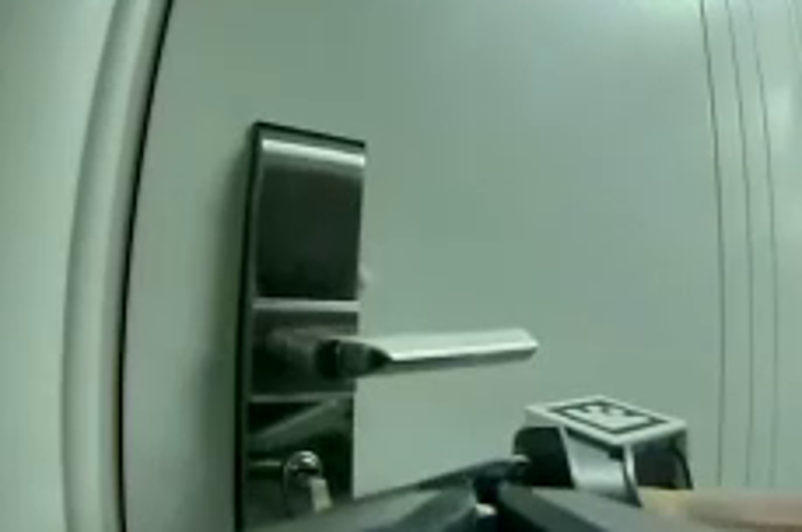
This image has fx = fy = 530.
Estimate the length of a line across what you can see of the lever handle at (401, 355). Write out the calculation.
Real span ≈ 13.9 cm
Edge pixels: (278, 355), (530, 355)
Span in the image = 530 - 278 = 252 px
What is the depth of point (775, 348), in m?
0.616
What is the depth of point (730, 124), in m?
0.595
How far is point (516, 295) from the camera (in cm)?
37.9
